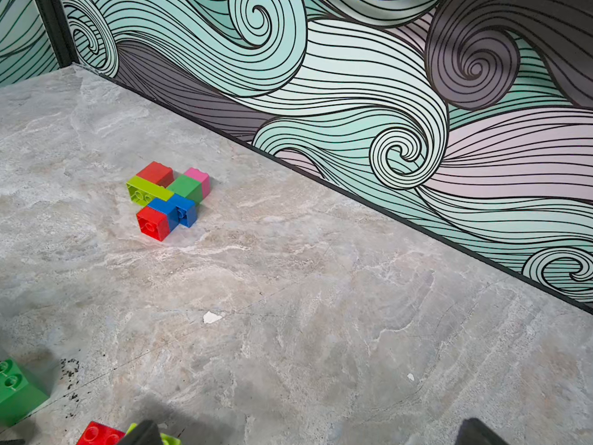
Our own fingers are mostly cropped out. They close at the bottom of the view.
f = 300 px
| the green brick at x=6, y=393 offset from gripper (L/R) (m; count right as positive) | -0.245 |
| the pink brick at x=194, y=173 offset left or right of the gripper (m; positive means right) | -0.169 |
| fingertips → the lime brick at x=143, y=191 (m) | 0.422 |
